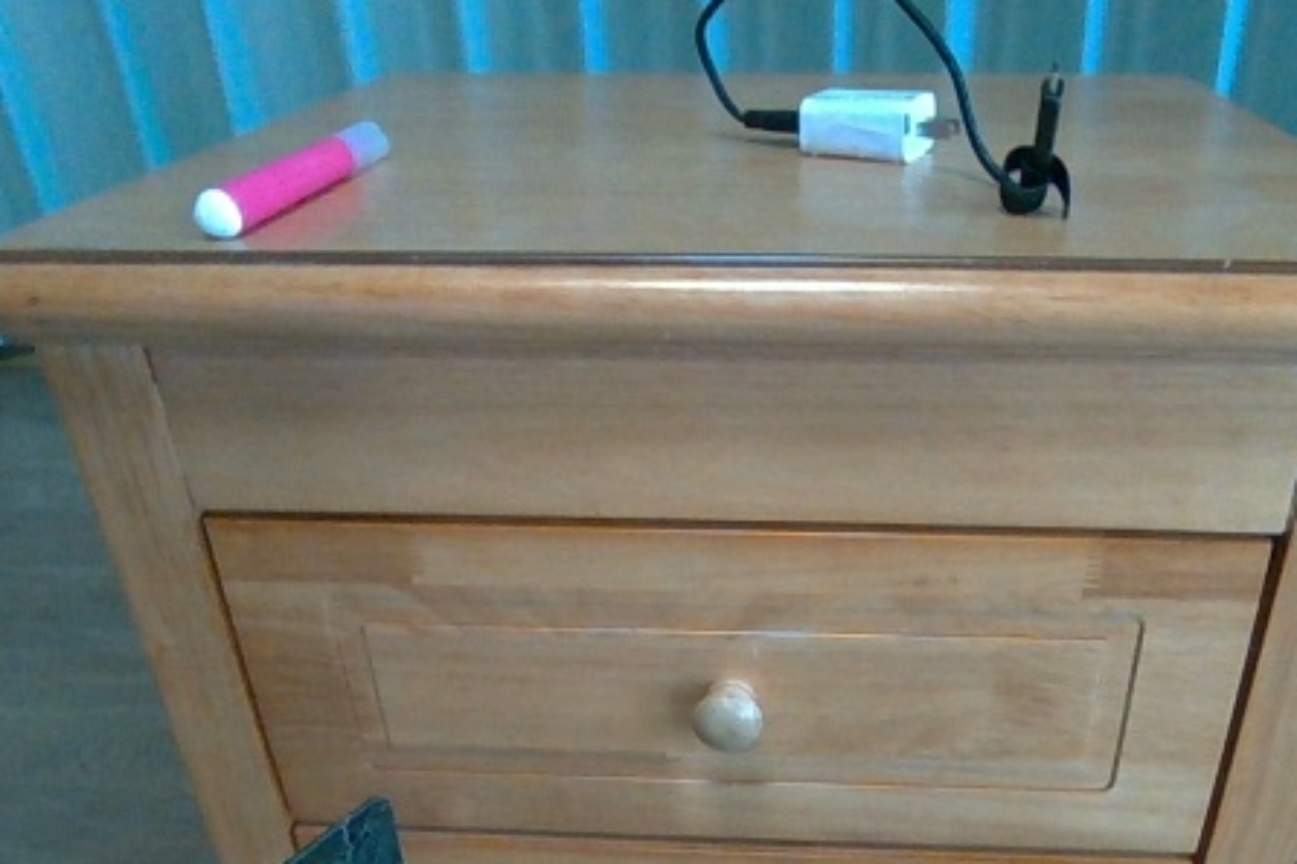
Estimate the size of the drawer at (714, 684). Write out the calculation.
True span: about 36.6 cm
Edge pixels: (248, 676), (1234, 695)
Apparent span = sqrt((1234 - 248)^2 + (695 - 676)^2) = 986 px
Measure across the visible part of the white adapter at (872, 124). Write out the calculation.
True span: about 5.8 cm
Edge pixels: (801, 121), (946, 128)
Apparent span = sqrt((946 - 801)^2 + (128 - 121)^2) = 145 px
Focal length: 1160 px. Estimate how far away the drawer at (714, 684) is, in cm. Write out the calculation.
Depth = focal length * true span / apparent span = 1160 * 36.6 / 986 = 43.1 cm
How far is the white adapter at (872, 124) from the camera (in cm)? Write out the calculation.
Depth = focal length * true span / apparent span = 1160 * 5.8 / 145 = 46.4 cm
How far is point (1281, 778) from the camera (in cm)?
43.4
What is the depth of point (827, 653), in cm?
41.6
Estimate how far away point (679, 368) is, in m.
0.358
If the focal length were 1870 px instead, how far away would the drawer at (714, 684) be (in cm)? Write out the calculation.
Depth = focal length * true span / apparent span = 1870 * 36.6 / 986 = 69.4 cm
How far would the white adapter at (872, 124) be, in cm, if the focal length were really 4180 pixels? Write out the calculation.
Depth = focal length * true span / apparent span = 4180 * 5.8 / 145 = 167.2 cm
